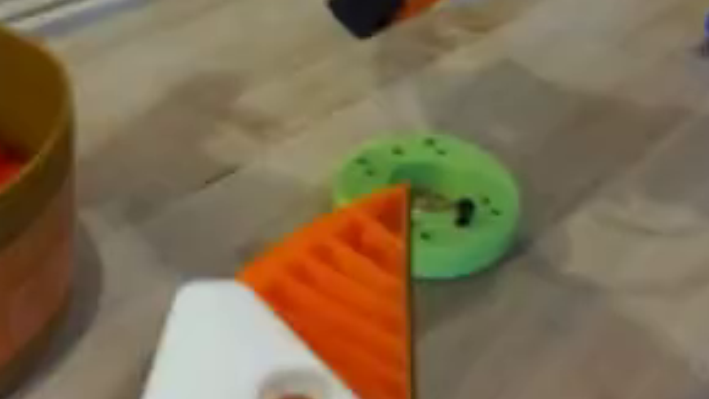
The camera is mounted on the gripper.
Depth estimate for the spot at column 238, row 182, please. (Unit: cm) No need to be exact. roughly 44 centimetres
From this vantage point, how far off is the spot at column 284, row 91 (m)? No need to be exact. roughly 0.50 metres
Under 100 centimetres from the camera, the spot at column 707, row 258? yes
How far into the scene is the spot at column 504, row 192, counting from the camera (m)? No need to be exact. roughly 0.42 metres
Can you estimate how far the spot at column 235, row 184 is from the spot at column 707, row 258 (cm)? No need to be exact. roughly 23 centimetres
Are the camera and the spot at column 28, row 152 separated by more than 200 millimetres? yes
